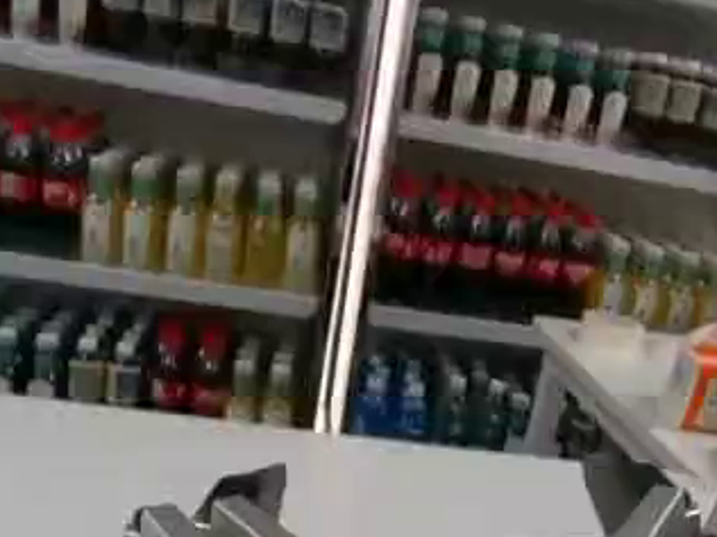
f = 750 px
how far away is the surface at (298, 107) from the camera in this shot
A rough figure will do.
Approx. 1.4 m.
Depth reading at the surface at (212, 343)? A rough figure will do.
Approx. 1.4 m.
Can you tell me whether the surface at (352, 304) or the surface at (314, 159) is closer to the camera?
The surface at (352, 304).
How far is the surface at (464, 112) from where the picture was taken? A rough figure will do.
Approx. 1.4 m.
Distance of the surface at (121, 71) from camera < 1.9 m?
Yes.
distance from camera to the surface at (498, 467)? A rough figure will do.
Approx. 0.7 m.
How far is the surface at (498, 467) away from the surface at (212, 343)? A rough figure will do.
Approx. 0.9 m.
